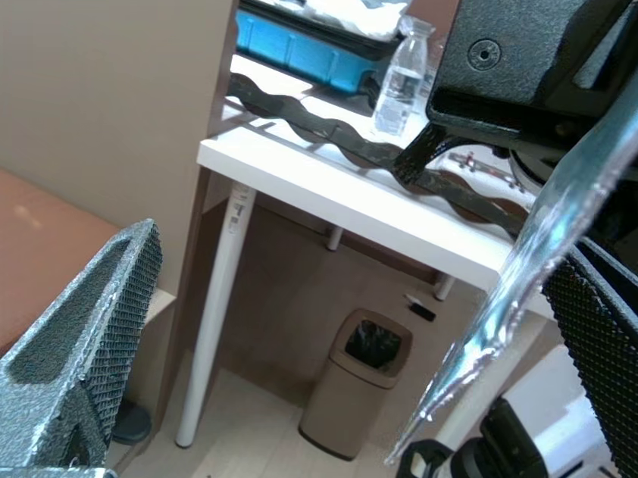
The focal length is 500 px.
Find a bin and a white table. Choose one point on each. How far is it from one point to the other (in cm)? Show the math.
Bin: pixel (360, 381), depth ≈ 104.9 cm
White table: pixel (349, 192), depth ≈ 67.6 cm
Offset in the image plane ≈ 36.1 cm
Depth offset = 104.9 - 67.6 = 37.3 cm
Straight-line distance = √(offset in the image plane² + depth offset²) = √(36.1² + 37.3²) = 51.9 cm
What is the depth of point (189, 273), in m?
0.856
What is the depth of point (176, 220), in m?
0.779
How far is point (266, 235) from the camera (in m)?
1.850
